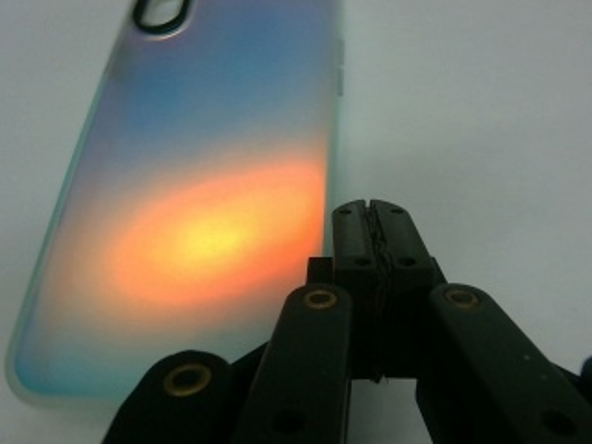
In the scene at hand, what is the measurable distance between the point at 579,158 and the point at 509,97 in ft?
0.099

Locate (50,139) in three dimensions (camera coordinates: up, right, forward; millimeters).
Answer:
(26, -77, 133)

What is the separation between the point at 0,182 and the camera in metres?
0.128

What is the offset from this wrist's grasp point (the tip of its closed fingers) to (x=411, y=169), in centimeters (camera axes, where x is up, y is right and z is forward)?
(2.4, 1.7, 0.9)

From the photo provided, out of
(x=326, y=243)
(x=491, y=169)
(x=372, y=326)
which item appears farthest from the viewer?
(x=491, y=169)

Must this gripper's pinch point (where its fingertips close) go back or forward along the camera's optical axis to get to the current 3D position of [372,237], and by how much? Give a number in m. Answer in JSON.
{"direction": "back", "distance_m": 0.026}

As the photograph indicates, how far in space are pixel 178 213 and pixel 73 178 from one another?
0.140 feet

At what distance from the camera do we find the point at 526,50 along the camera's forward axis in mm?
137

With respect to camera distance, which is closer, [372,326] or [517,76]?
[372,326]

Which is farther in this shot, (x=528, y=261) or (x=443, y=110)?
(x=443, y=110)

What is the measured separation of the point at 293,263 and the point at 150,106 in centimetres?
7.6

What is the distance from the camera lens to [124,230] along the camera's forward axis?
115 millimetres

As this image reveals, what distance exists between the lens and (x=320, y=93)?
5.22 inches

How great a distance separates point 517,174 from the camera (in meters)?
0.118

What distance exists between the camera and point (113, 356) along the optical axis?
9.3cm

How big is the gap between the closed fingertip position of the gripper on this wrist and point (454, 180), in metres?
0.036

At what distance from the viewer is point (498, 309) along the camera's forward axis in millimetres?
65

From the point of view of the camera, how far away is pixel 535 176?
118 mm

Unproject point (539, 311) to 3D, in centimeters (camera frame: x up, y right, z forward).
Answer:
(-2.4, 6.5, 10.2)

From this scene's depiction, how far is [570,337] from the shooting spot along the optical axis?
0.099m

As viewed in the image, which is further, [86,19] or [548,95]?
[86,19]

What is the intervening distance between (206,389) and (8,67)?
14.7 centimetres

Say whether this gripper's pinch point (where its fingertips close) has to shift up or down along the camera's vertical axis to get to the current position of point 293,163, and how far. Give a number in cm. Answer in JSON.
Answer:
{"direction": "up", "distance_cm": 2.3}

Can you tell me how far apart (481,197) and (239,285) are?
0.075 meters

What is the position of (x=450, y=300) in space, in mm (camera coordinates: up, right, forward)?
(-14, 27, 69)

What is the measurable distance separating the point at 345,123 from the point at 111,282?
0.268 feet

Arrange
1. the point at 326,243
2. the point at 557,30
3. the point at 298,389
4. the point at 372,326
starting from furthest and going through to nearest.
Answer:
1. the point at 557,30
2. the point at 326,243
3. the point at 372,326
4. the point at 298,389
